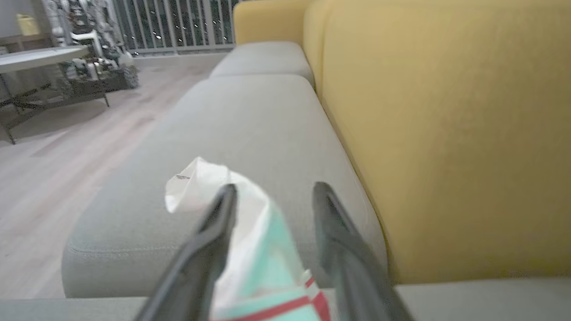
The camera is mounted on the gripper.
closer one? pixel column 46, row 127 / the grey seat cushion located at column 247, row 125 The grey seat cushion located at column 247, row 125.
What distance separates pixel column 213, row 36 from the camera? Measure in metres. 3.623 m.
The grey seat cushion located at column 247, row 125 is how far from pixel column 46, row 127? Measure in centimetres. 191.0 cm.
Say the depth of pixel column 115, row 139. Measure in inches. 64.9 in.
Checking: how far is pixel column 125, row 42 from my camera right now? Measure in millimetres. 3653 mm.
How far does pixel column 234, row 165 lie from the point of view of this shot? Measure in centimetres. 57.4 cm.
